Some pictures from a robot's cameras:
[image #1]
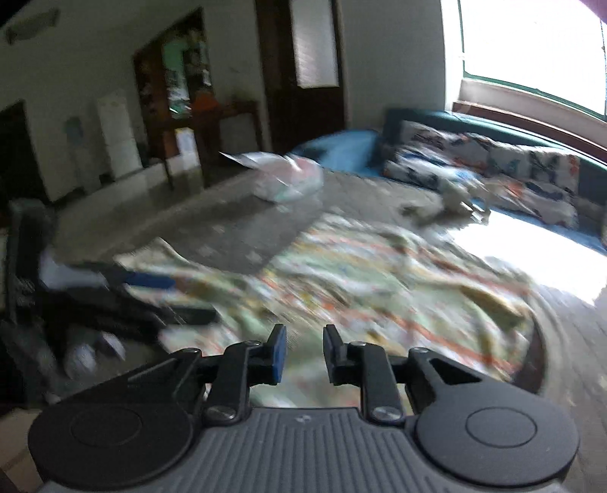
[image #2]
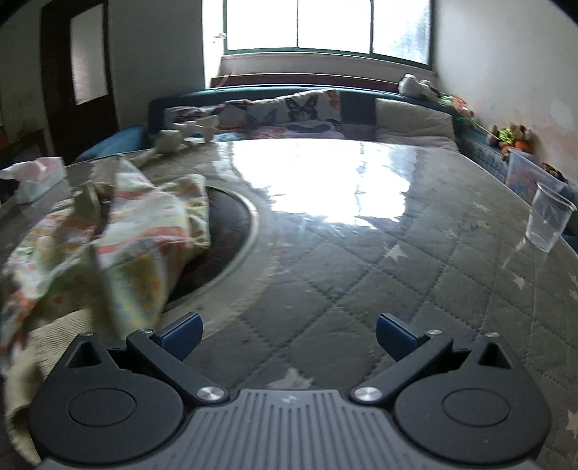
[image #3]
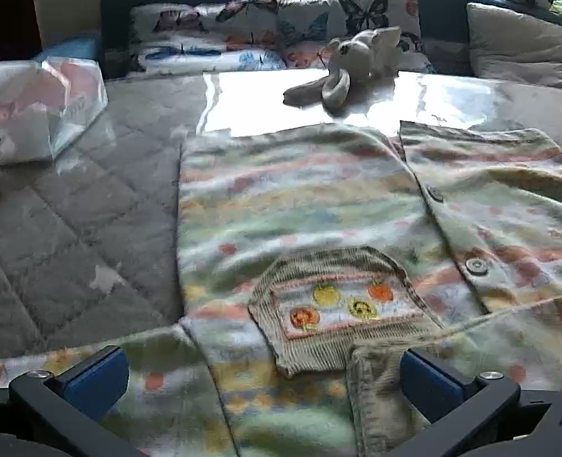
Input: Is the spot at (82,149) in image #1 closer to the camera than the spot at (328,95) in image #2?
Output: no
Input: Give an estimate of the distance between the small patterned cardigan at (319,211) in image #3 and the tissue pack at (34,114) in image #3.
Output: 0.25 metres
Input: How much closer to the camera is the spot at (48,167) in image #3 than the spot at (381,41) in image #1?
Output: 1.11 metres
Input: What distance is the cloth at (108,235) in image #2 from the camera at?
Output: 0.19 metres
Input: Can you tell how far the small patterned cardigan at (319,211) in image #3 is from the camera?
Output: 0.25 metres
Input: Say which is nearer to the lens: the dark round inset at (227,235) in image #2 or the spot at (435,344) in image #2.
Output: the spot at (435,344) in image #2
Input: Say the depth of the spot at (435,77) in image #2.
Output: 1.94 metres
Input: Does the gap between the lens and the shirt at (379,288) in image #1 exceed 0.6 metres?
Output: no
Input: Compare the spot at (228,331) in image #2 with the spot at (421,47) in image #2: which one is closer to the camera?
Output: the spot at (228,331) in image #2
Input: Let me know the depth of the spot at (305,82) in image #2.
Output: 1.73 metres
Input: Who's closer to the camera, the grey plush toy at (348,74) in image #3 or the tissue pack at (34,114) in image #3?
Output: the tissue pack
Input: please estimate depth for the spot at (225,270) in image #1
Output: 0.38 metres
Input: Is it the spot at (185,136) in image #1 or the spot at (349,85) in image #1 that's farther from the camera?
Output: the spot at (185,136) in image #1
